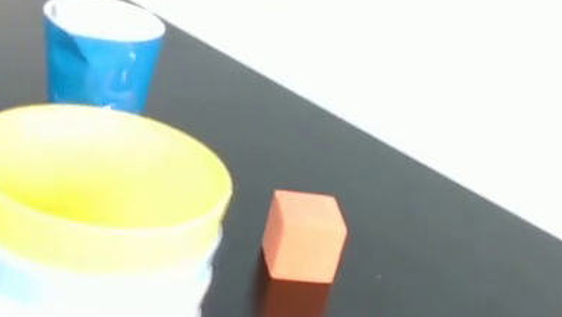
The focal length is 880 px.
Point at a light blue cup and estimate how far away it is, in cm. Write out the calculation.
Position in the image: (102, 38)
Opposite edges: (45, 45), (156, 59)
Apparent size = √((156 − 45)² + (59 − 45)²) = 112 px
Physical size ≈ 5.3 cm
Distance from the camera = focal length × physical size / apparent size = 880 × 5.3 / 112 = 41.6 cm
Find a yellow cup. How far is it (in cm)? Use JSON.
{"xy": [81, 187], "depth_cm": 28.6}
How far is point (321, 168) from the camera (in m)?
0.573
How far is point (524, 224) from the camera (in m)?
0.583
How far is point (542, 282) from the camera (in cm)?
52.3
